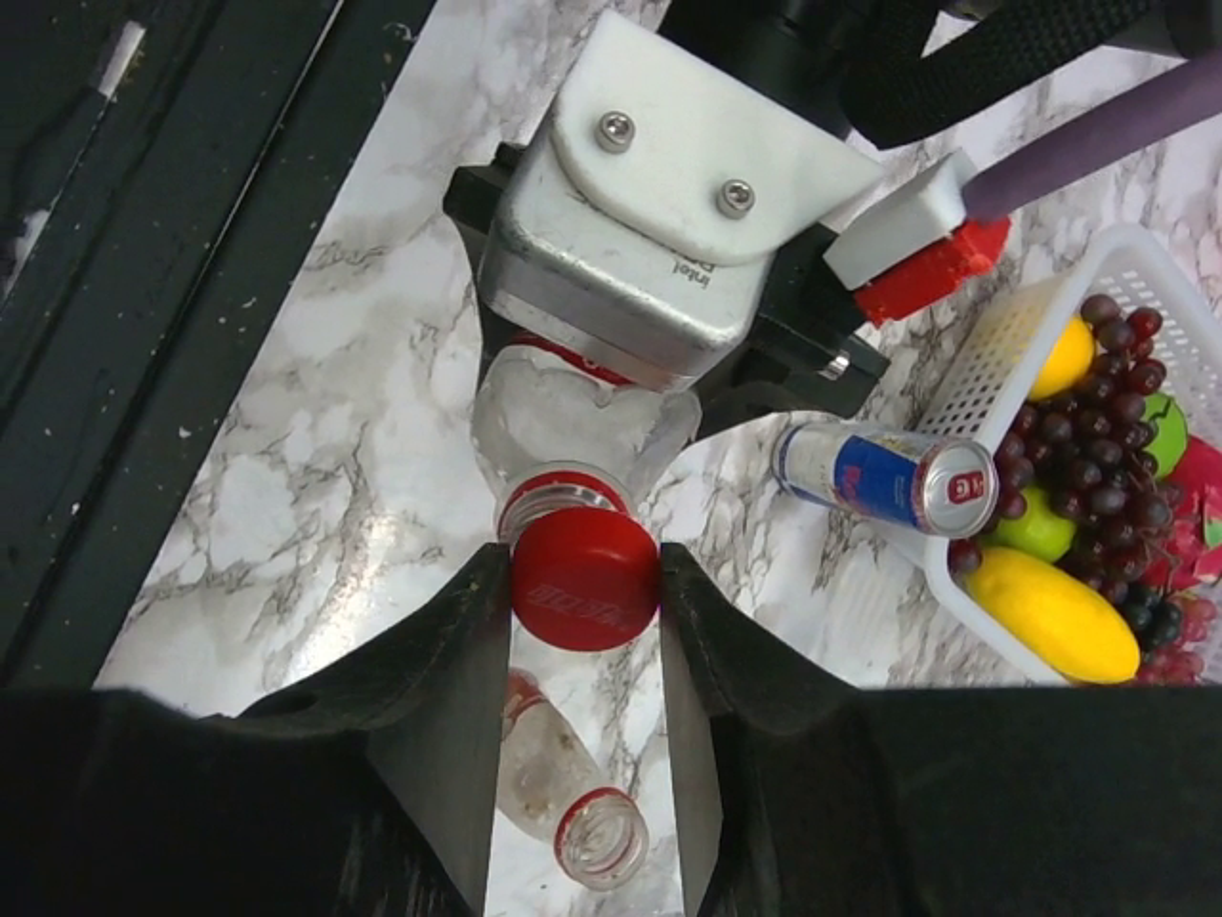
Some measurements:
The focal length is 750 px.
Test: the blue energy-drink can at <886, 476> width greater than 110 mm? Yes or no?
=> no
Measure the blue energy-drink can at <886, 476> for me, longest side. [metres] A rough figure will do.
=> around 0.14 m
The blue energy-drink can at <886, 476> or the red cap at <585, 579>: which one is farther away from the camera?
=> the blue energy-drink can
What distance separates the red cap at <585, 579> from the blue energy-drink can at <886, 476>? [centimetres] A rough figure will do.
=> around 29 cm
